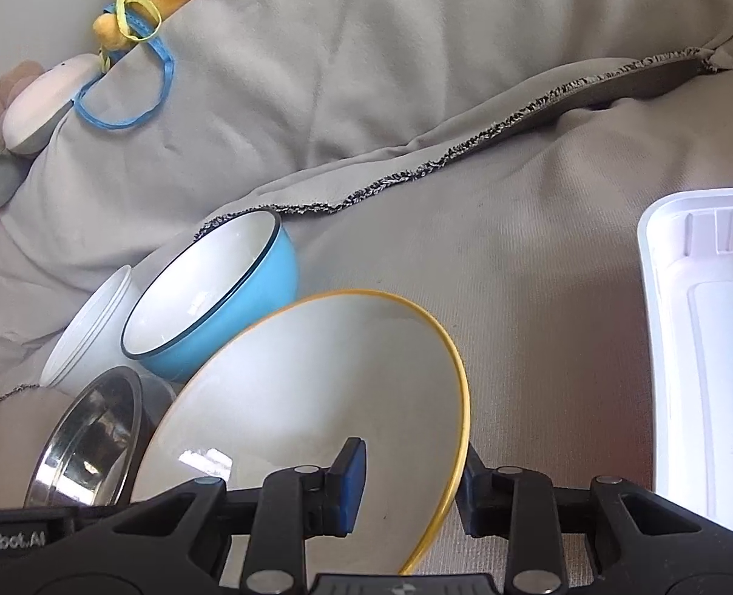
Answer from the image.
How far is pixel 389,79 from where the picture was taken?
40.9 cm.
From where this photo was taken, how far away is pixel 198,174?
50.2 cm.
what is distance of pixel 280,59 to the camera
40.8 cm.
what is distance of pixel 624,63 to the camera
32.9 cm.
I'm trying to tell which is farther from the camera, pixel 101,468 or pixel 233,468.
Pixel 101,468.
